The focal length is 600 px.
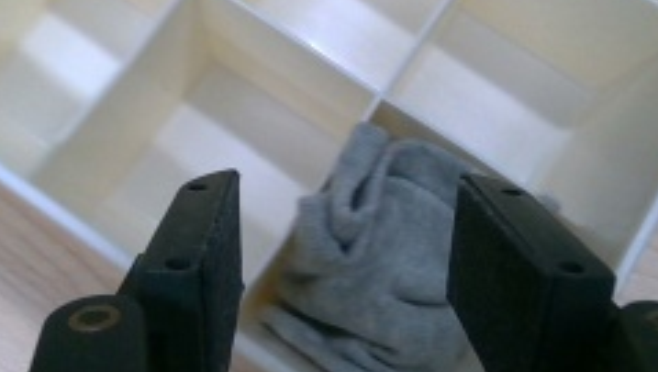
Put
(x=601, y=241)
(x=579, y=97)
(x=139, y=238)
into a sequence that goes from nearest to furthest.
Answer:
1. (x=601, y=241)
2. (x=139, y=238)
3. (x=579, y=97)

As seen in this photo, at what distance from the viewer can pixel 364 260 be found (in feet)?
0.477

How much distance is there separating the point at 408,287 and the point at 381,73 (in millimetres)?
82

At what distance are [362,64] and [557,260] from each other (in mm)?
139

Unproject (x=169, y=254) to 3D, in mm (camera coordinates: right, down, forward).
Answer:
(-20, 9, 74)

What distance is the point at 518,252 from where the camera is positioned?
0.077m

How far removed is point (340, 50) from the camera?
0.203m

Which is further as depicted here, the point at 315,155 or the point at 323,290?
the point at 315,155

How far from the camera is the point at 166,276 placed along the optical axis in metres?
0.070

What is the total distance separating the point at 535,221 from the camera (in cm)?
8.4

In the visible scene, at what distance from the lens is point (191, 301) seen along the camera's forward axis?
7.0 cm

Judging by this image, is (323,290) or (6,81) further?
(6,81)

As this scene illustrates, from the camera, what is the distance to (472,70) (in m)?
0.204

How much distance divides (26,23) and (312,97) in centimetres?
10.1

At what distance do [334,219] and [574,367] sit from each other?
73 mm

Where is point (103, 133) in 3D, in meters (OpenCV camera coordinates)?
(-0.060, -0.014, 0.157)

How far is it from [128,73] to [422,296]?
3.65 inches

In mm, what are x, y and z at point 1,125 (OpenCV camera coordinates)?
(-106, -19, 188)

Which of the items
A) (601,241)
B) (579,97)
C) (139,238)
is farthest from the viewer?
(579,97)

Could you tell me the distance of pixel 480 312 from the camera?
89mm

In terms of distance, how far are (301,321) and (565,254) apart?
0.292 ft

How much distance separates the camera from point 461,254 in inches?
3.78
